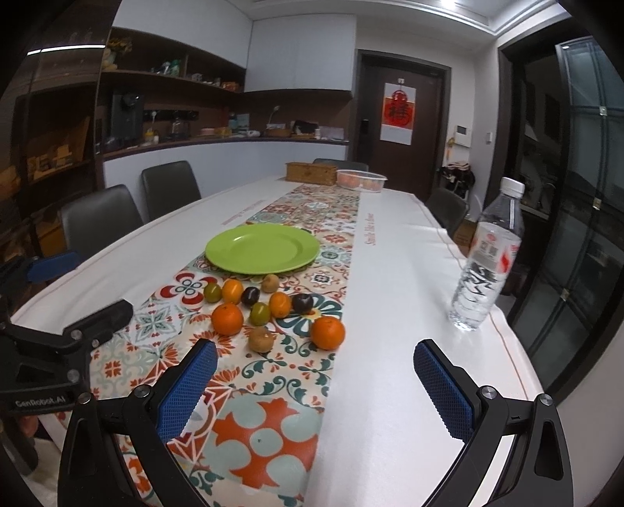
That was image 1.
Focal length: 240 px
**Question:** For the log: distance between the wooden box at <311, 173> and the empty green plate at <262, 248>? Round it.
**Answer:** 0.83 m.

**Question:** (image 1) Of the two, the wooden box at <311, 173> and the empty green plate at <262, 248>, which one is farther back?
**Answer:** The wooden box.

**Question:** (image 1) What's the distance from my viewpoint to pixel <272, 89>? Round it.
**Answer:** 1.72 m.

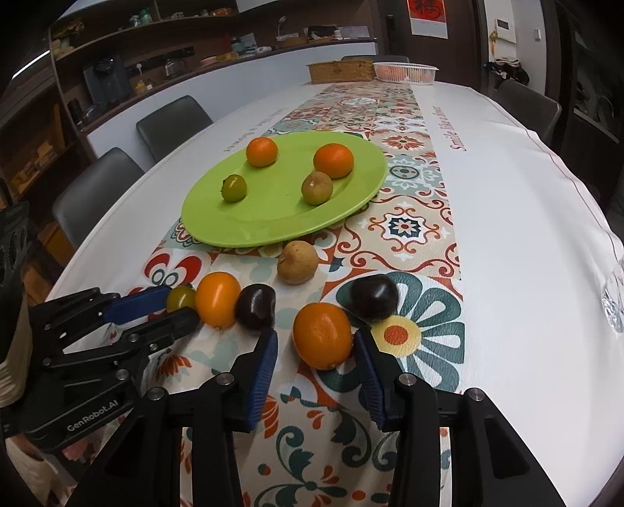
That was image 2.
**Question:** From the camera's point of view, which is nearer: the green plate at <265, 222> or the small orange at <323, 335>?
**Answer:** The small orange.

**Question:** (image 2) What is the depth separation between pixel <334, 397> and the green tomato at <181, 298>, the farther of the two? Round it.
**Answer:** 0.03 m.

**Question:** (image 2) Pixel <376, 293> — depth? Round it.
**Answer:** 0.12 m.

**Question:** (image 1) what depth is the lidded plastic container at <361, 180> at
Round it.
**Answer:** 1.09 m.

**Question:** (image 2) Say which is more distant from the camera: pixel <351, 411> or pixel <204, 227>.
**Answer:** Pixel <204, 227>.

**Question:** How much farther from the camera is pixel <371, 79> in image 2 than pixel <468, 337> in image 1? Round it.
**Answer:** 0.43 m.

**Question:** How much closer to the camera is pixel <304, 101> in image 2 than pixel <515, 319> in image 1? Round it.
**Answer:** 0.57 m.

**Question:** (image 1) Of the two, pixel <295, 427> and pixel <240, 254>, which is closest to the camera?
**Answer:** Pixel <295, 427>.

